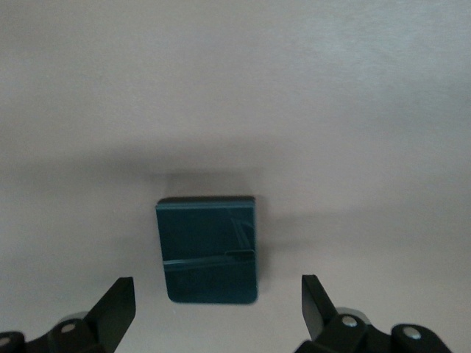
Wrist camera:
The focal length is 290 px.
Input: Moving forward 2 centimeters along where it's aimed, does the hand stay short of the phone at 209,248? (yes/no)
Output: yes
